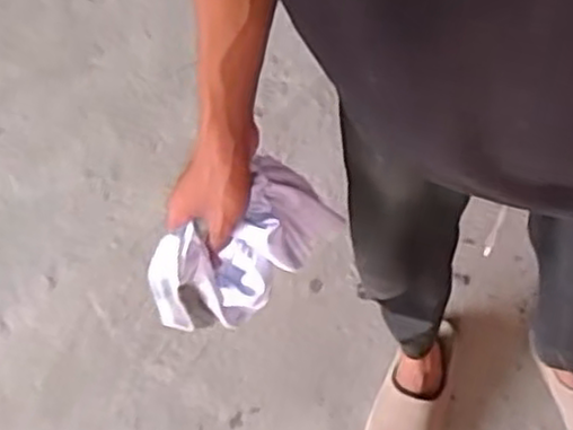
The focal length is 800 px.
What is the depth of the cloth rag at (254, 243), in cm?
72.2
